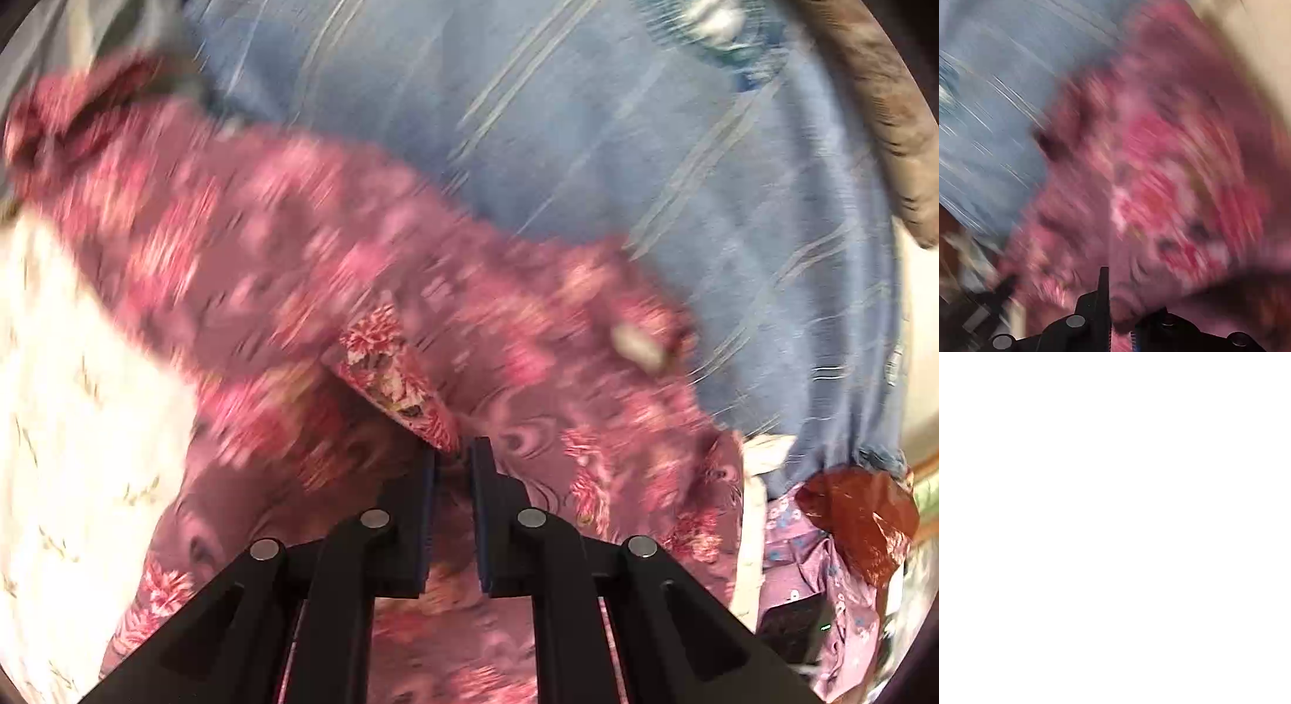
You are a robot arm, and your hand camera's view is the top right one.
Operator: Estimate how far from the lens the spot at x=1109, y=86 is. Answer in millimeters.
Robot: Approx. 244 mm
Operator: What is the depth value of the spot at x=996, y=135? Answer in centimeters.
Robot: Approx. 35.7 cm
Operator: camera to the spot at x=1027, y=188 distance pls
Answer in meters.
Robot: Approx. 0.422 m
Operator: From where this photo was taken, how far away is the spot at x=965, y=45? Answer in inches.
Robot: Approx. 10.1 in
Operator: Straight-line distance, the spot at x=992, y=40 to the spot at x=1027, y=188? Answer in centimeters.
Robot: Approx. 27.0 cm
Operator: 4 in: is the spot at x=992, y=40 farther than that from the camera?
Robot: Yes
